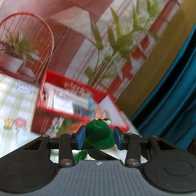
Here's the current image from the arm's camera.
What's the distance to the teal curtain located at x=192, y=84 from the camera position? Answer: Around 18.2 inches.
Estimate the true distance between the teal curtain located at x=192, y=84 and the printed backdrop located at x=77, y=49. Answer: Roughly 26.7 inches.
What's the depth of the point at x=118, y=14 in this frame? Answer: The camera is 18.8 inches from the point at x=118, y=14.
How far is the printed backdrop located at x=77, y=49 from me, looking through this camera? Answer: I'd estimate 21.7 inches.
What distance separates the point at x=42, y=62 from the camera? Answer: Approximately 21.0 inches.
